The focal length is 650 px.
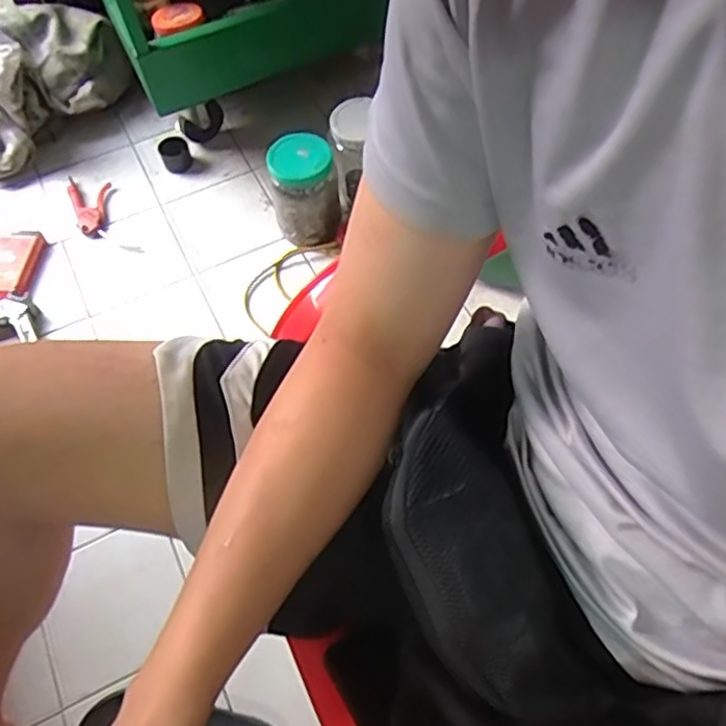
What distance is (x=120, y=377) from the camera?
41.0 centimetres

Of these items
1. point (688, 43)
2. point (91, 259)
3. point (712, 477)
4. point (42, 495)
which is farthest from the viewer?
point (91, 259)

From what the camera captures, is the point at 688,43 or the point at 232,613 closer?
the point at 688,43

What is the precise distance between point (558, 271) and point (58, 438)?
300 mm

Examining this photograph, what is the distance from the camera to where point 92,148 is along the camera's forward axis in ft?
4.345

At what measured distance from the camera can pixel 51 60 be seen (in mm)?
1258

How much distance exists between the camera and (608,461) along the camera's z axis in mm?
371

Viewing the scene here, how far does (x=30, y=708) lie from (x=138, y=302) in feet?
2.104

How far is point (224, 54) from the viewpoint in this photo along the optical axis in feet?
3.878

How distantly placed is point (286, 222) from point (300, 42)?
0.382 meters

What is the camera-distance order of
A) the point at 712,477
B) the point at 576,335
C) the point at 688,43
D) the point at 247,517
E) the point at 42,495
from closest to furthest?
the point at 688,43 < the point at 712,477 < the point at 576,335 < the point at 247,517 < the point at 42,495

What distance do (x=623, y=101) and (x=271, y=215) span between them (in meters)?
1.064

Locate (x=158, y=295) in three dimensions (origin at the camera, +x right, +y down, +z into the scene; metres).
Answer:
(-0.368, -0.121, 1.171)

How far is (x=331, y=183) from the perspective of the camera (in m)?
1.129

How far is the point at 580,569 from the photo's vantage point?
383 mm

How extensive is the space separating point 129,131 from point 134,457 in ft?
3.765

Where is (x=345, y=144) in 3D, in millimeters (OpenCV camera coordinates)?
(-29, -373, 1108)

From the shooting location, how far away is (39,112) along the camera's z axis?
1272mm

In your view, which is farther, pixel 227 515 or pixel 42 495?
pixel 42 495

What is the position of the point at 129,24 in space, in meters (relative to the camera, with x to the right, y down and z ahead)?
(-0.387, -0.560, 1.077)

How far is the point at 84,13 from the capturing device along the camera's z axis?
1.290 metres

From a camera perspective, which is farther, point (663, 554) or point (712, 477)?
point (663, 554)

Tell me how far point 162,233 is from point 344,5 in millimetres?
561
